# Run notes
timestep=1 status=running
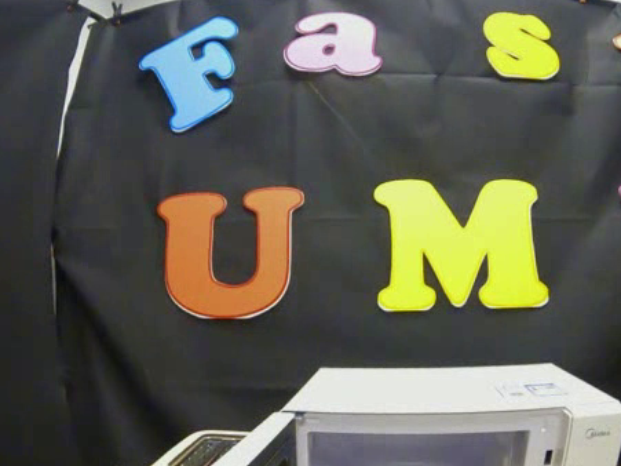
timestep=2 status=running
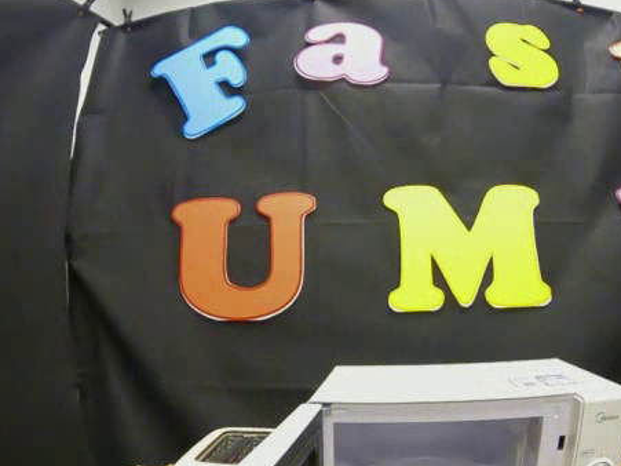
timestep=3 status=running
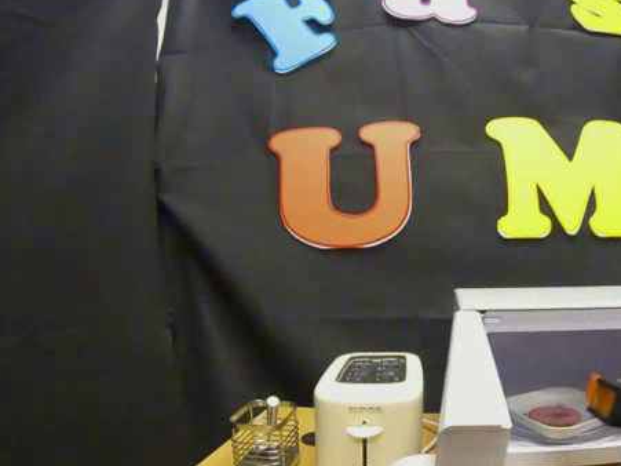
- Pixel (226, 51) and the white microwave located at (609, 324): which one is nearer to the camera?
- the white microwave located at (609, 324)
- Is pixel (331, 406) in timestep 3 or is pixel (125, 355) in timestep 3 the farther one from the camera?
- pixel (125, 355) in timestep 3
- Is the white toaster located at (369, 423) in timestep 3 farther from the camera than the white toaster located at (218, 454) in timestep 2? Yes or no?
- no
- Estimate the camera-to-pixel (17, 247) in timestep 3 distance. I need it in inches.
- 27.8 inches
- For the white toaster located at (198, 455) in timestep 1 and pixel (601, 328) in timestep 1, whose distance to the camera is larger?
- pixel (601, 328) in timestep 1
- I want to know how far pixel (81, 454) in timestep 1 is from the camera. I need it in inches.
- 33.9 inches
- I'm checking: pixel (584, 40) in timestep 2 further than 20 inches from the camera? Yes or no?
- yes
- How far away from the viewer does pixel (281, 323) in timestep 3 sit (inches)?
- 35.6 inches
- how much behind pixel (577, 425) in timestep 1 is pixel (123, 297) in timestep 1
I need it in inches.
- 21.4 inches
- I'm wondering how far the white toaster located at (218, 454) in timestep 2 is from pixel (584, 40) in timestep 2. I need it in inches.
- 55.3 inches
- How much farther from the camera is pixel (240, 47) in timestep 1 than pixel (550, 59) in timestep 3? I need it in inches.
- 7.2 inches
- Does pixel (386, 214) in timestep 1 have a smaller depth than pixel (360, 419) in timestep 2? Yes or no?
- no
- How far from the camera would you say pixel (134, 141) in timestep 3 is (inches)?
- 37.6 inches
